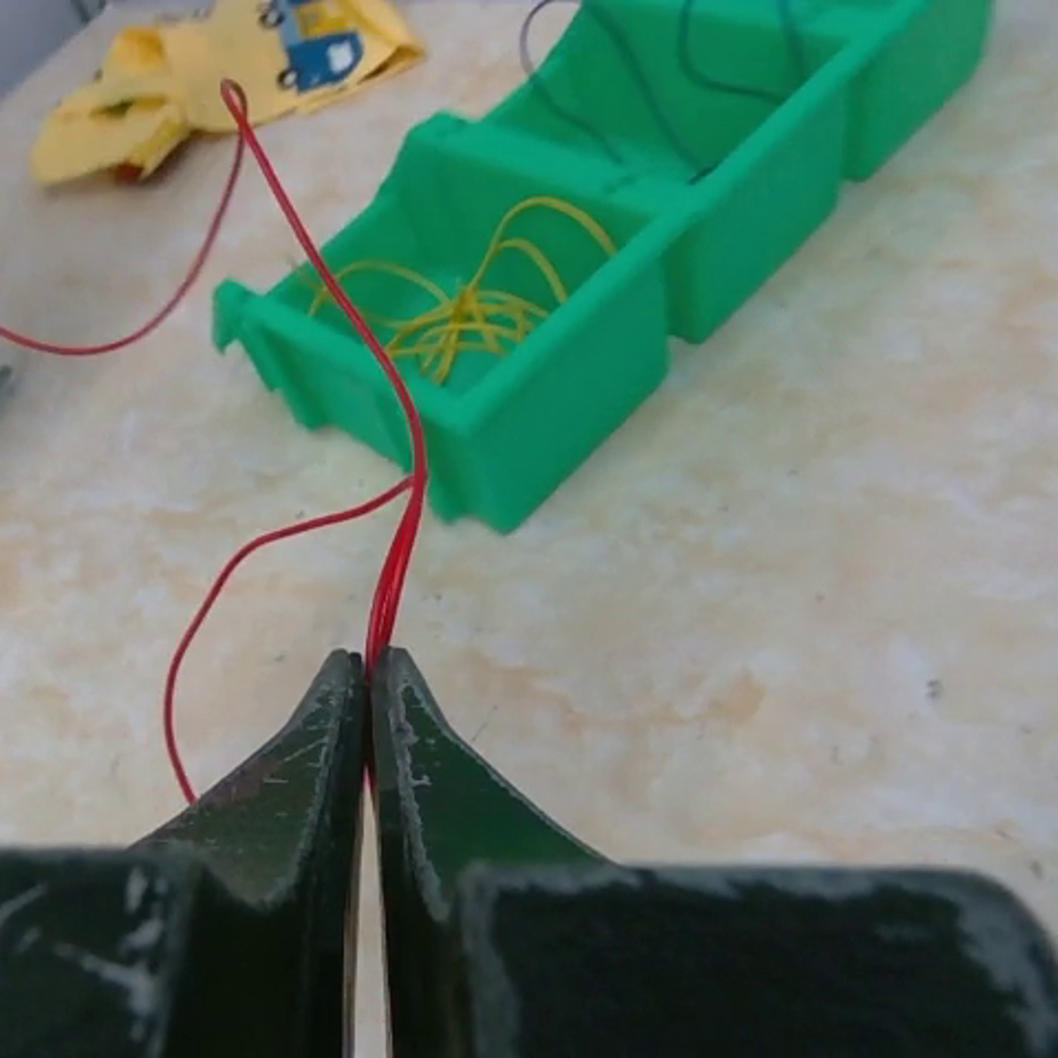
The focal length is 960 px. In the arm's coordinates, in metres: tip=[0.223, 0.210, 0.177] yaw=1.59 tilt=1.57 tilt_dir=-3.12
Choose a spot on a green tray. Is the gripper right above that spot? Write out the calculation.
Green tray: at (710, 219)
Spot straight below the gripper: (535, 968)
Offset right in the image ≈ 0.096 m
Offset up in the image ≈ 0.228 m
Image right, in the arm's axes = (cos(yaw), sin(yaw)) = (cos(1.59), sin(1.59)) = (-0.019, 1.000)
Image up, in the arm's axes = (-sin(yaw), cos(yaw)) = (-1.000, -0.019)
Move = offset right × image right + offset up × image up = 0.096 × (-0.019, 1.000) + 0.228 × (-1.000, -0.019) = (-0.230, 0.092) m
Goal = tip + move = (0.223, 0.210) + (-0.230, 0.092) = (-0.007, 0.302) m
Length of the move = √((-0.230)² + 0.092²) = 0.248 m
Lined up (within 0.02 m)? 0.248 ≥ 0.02, so no
